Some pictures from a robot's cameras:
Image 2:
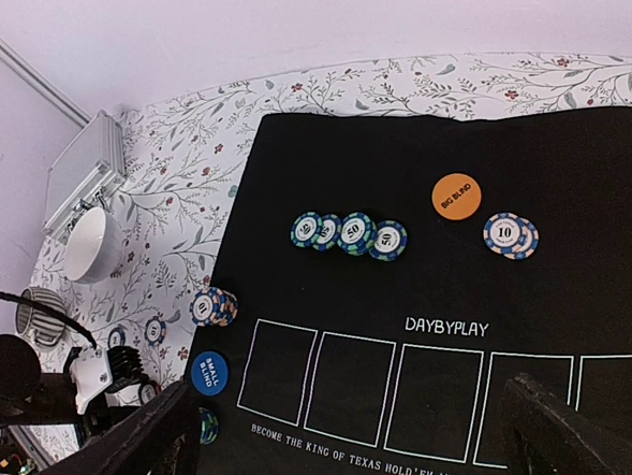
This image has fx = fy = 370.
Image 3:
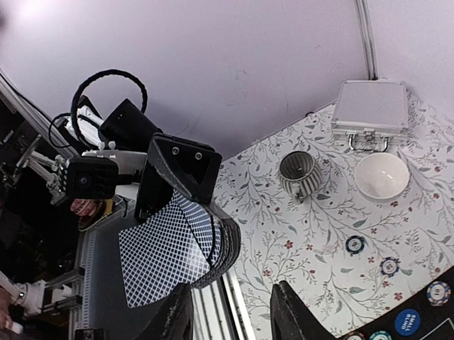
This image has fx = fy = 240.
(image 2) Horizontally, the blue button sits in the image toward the left.
